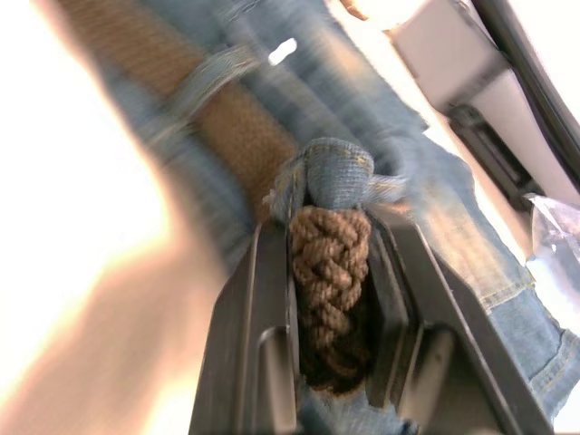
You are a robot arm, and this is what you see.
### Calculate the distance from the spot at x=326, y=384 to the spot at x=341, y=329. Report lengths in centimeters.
~1.1 centimeters

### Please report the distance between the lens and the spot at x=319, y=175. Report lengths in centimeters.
Its depth is about 7.7 centimeters.

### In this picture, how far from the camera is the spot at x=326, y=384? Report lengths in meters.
It's about 0.065 meters away.

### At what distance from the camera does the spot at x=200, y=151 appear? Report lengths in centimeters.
14.9 centimeters from the camera.

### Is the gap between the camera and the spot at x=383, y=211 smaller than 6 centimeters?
No.

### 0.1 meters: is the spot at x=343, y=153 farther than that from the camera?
No.

